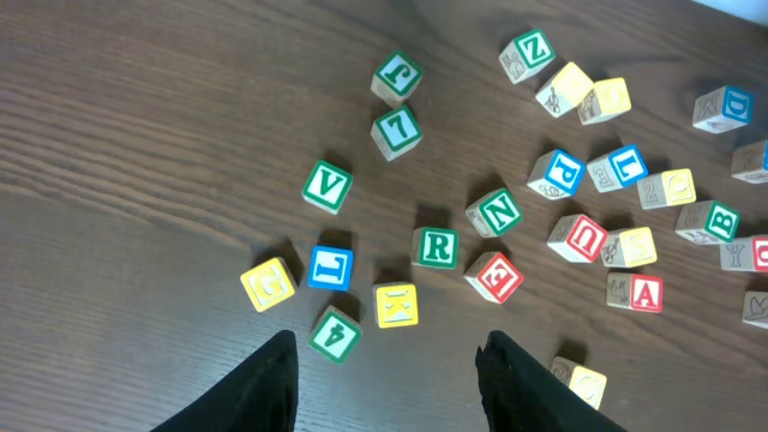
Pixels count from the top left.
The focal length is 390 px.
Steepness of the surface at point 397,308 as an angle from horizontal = 1 degree
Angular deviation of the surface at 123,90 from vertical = 90 degrees
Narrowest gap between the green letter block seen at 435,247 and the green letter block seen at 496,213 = 24 millimetres
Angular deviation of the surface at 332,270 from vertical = 90 degrees
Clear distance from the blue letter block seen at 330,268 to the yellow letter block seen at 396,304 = 18 millimetres
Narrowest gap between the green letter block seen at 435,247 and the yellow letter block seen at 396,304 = 15 millimetres
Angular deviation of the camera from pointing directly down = 9 degrees
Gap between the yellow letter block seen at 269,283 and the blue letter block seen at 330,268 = 9 millimetres
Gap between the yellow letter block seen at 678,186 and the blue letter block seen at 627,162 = 15 millimetres
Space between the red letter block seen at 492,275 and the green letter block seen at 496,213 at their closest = 13 millimetres
